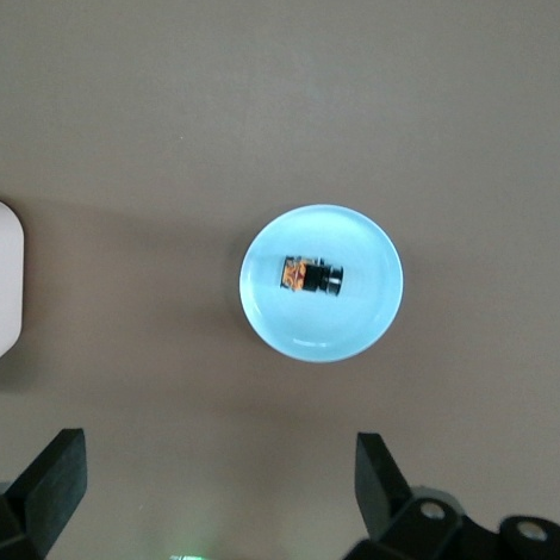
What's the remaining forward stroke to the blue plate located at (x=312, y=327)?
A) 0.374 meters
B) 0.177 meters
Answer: A)
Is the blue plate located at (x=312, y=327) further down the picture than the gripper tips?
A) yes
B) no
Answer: B)
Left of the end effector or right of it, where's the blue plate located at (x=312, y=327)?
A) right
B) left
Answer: A)
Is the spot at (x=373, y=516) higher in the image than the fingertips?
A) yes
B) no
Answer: B)
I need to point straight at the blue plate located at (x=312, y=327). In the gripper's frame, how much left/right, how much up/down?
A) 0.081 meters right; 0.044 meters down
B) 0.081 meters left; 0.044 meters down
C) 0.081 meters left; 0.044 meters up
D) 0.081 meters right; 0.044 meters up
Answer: A)
